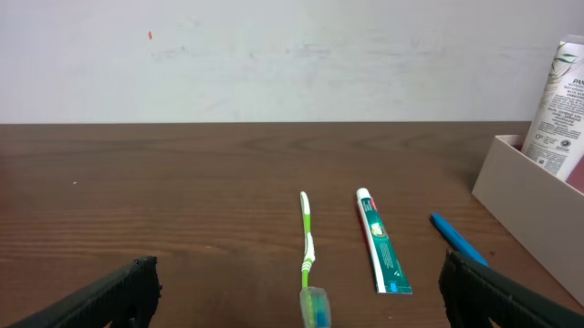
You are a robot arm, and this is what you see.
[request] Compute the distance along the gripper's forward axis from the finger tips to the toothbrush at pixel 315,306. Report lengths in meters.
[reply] Approx. 0.102 m
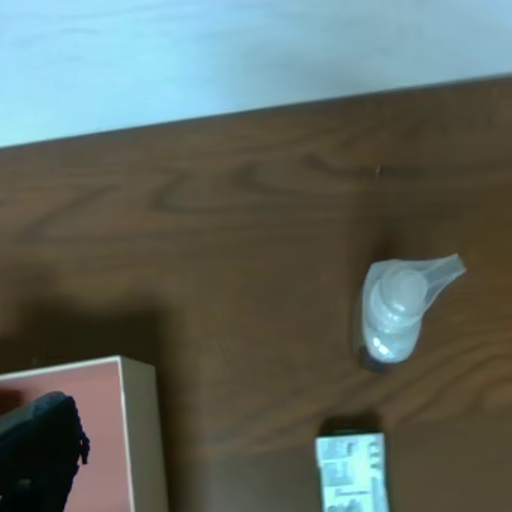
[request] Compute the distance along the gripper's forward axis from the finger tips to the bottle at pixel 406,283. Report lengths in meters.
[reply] Approx. 0.207 m
